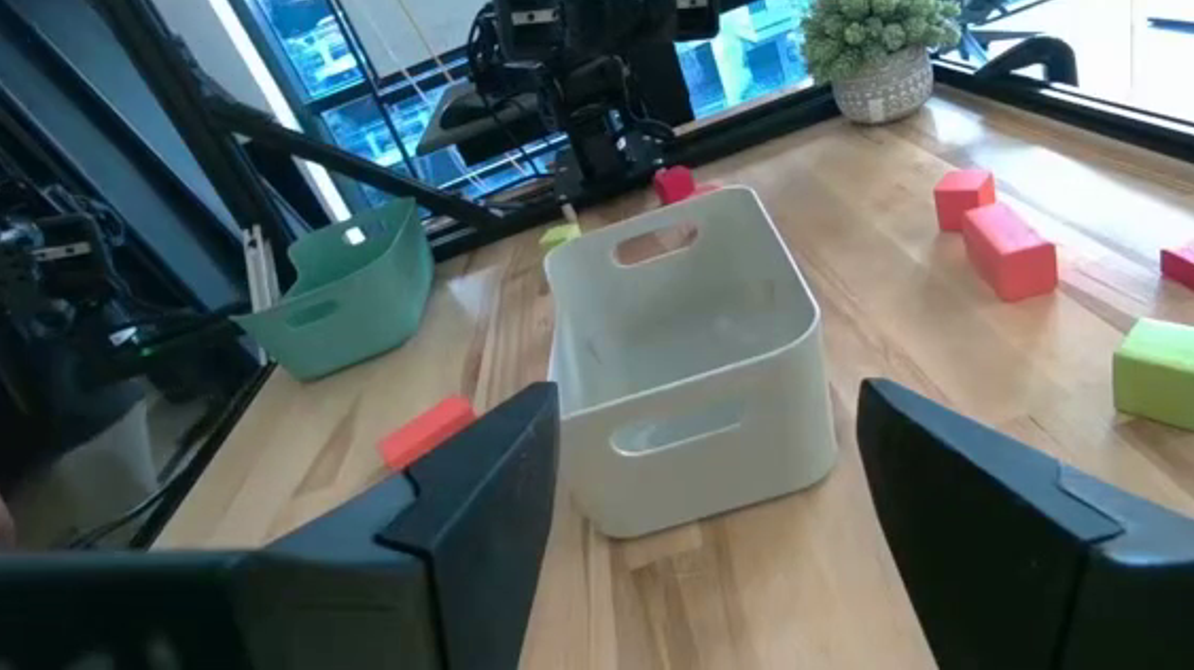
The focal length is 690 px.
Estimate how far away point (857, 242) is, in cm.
48.7
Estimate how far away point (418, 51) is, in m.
3.17
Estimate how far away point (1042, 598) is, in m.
0.06
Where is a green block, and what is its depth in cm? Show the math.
Location: (1173, 355)
Endpoints: (1159, 421), (1179, 325)
Apparent size = sqrt((1179 - 1159)**2 + (421 - 325)**2) = 98 px
Physical size ~ 4.0 cm
Depth = focal length * physical size / apparent size = 690 * 4.0 / 98 = 28.2 cm
